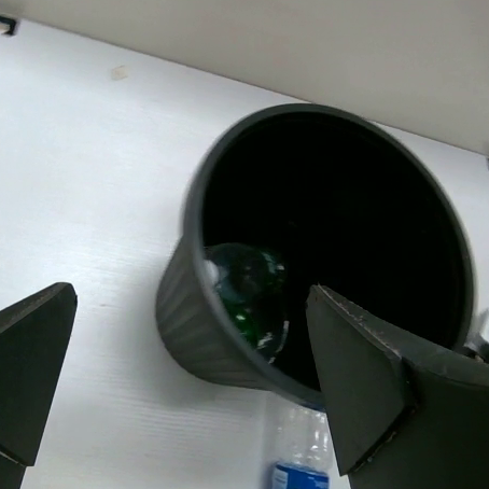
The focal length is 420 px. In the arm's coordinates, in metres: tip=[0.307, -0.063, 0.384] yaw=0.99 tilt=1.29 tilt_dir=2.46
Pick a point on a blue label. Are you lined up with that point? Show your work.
Blue label: at (294, 481)
Where the gripper would land if lowered straight down: (94, 378)
Gap right in the image: about 0.218 m
Gap up in the image: about -0.107 m
Image right, in the arm's axes = (cos(yaw), sin(yaw)) = (cos(0.99), sin(0.99)) = (0.549, 0.836)
Image up, in the arm's axes = (-sin(yaw), cos(yaw)) = (-0.836, 0.549)
Move = gap right * image right + gap up * image up = 0.218 * (0.549, 0.836) + (-0.107) * (-0.836, 0.549) = (0.209, 0.124) m
Target = tip + move = (0.307, -0.063) + (0.209, 0.124) = (0.516, 0.061) m
Length of the move = sqrt(0.209^2 + 0.124^2) = 0.243 m
Lined up (within 0.02 m)? 0.243 >= 0.02, so no
